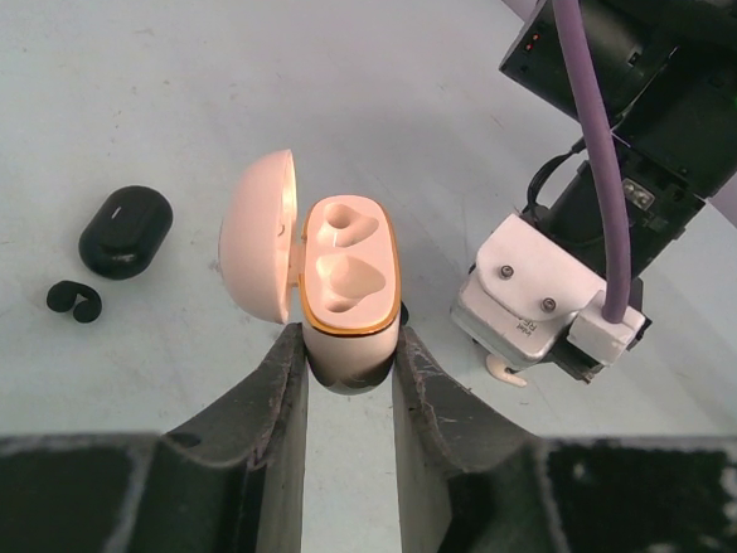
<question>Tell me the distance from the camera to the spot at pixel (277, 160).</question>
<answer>13 centimetres</answer>
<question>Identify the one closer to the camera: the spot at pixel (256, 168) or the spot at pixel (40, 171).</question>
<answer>the spot at pixel (256, 168)</answer>
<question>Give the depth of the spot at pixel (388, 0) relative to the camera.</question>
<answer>69 centimetres</answer>
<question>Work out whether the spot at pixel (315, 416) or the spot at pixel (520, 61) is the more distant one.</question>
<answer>the spot at pixel (315, 416)</answer>
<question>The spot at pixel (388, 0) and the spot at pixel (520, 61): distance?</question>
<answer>52 centimetres</answer>
